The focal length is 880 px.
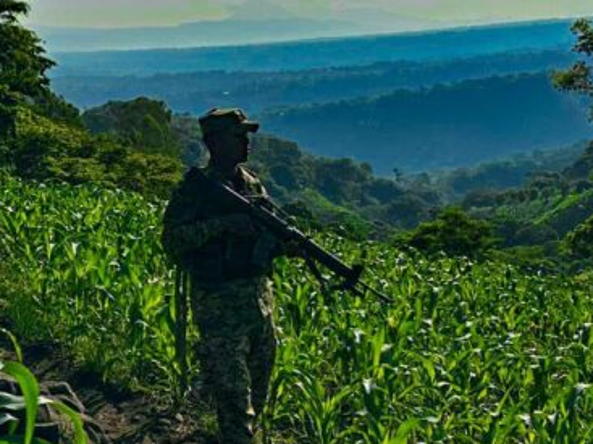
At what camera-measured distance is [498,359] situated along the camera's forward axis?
8.46 m

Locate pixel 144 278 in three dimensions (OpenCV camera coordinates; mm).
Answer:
(-1615, 598, 9289)

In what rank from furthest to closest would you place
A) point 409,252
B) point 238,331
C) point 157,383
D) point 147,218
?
point 409,252
point 147,218
point 157,383
point 238,331

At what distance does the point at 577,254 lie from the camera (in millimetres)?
36709

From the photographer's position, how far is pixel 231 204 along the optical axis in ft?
18.9

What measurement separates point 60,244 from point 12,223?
2144 millimetres

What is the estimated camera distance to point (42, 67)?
32.5m

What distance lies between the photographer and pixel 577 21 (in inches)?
1127

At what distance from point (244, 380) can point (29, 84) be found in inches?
1079

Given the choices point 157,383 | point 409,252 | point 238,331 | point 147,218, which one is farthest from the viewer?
point 409,252

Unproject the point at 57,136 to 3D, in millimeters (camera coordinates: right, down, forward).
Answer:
(-8949, -3188, 32139)

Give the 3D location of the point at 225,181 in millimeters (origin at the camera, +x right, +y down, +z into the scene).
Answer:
(-486, -275, 5953)

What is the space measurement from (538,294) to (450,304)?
3.22 meters

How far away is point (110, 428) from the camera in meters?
7.36

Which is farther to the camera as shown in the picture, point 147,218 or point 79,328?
point 147,218

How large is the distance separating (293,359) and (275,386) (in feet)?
0.95

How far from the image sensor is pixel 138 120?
69248 mm

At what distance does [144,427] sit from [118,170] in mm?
23709

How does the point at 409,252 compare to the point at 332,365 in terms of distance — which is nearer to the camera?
the point at 332,365

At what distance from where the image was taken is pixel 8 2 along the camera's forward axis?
102ft

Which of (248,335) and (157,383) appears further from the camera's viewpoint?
(157,383)

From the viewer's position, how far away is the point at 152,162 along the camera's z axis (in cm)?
3341

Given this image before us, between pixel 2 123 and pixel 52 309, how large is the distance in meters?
22.1
